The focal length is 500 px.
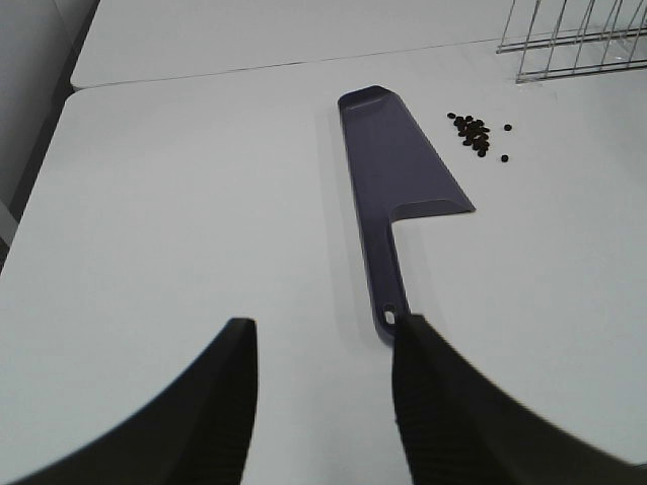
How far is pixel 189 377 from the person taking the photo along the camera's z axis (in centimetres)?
9.0

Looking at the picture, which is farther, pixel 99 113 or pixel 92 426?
pixel 99 113

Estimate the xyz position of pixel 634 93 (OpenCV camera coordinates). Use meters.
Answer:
(0.289, -0.139, 0.466)

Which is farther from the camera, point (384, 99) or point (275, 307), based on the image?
point (384, 99)

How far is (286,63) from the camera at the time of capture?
53.1cm

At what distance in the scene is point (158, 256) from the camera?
38.9 centimetres

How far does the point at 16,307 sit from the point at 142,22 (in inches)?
15.22

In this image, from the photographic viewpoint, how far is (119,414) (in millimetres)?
320

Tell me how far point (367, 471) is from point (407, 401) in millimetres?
206

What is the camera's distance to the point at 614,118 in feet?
1.47

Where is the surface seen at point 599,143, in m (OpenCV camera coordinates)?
(0.236, -0.085, 0.429)

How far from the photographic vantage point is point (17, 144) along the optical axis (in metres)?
0.49

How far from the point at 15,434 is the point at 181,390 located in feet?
0.99

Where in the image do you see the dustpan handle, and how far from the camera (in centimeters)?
(389, 293), 35.0 centimeters

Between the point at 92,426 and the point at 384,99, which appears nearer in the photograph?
the point at 92,426

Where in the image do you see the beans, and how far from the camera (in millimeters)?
[474,132], 443 millimeters

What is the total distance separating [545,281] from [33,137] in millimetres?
503

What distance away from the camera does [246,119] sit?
1.575ft

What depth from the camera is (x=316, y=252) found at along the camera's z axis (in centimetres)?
38.0
